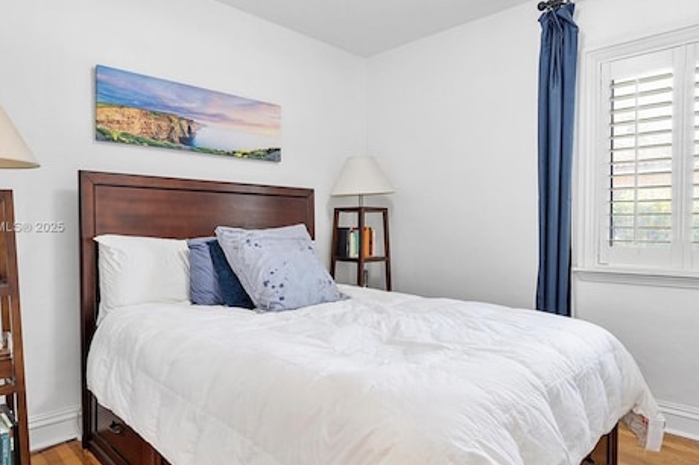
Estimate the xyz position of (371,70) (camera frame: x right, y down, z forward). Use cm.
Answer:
(19, -139, 399)

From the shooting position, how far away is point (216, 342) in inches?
62.4

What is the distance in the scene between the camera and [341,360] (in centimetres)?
134

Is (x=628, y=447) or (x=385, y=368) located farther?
(x=628, y=447)

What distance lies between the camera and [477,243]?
3276mm

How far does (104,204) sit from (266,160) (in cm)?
117

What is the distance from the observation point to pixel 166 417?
5.17 ft

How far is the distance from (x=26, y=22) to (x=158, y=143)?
0.81 meters

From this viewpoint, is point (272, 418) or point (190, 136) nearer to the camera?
point (272, 418)

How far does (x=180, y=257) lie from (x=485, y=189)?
2035 mm

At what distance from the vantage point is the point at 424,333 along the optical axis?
170 cm

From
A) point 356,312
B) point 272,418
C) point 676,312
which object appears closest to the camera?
point 272,418

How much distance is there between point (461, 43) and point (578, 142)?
114cm

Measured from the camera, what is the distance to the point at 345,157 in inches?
153

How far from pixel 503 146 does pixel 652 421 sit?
186cm

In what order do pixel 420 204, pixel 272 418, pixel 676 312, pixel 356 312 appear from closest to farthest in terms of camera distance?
pixel 272 418 → pixel 356 312 → pixel 676 312 → pixel 420 204

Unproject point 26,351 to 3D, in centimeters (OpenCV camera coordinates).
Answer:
(-156, 57, 228)

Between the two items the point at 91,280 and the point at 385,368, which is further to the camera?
the point at 91,280

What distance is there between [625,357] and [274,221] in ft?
7.13

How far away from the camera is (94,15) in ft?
8.15

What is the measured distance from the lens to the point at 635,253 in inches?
103

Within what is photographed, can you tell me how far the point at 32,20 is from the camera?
2280 millimetres

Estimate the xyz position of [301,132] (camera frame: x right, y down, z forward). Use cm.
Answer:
(-36, -76, 353)
